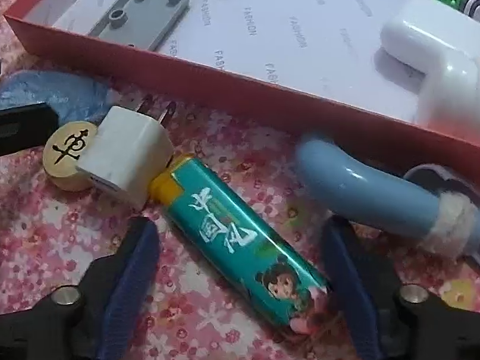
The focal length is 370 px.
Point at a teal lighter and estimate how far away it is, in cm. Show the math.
Location: (242, 242)
Endpoints: (217, 272), (265, 222)
Apparent size = √((265 - 217)² + (272 - 222)²) = 69 px
Physical size ≈ 2.3 cm
Distance = focal length · physical size / apparent size = 370 · 2.3 / 69 = 12.3 cm
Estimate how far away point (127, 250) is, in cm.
9.6
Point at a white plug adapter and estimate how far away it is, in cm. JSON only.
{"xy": [129, 156], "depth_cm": 12.3}
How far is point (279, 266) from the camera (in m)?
0.109
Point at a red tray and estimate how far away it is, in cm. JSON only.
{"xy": [182, 81], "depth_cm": 14.5}
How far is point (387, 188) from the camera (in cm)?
10.3
